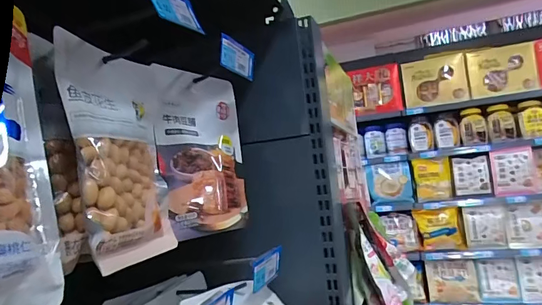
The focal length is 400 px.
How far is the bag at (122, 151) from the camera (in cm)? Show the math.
Endpoints: (59, 26), (108, 275)
True size ≈ 26.7 cm
Apparent size = √((108 - 59)² + (275 - 26)²) = 254 px
Depth = focal length · true size / apparent size = 400 · 26.7 / 254 = 42.0 cm
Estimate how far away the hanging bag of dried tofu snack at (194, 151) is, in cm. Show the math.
Endpoints: (187, 71), (206, 235)
True size ≈ 23.0 cm
Apparent size = √((206 - 187)² + (235 - 71)²) = 165 px
Depth = focal length · true size / apparent size = 400 · 23.0 / 165 = 55.8 cm
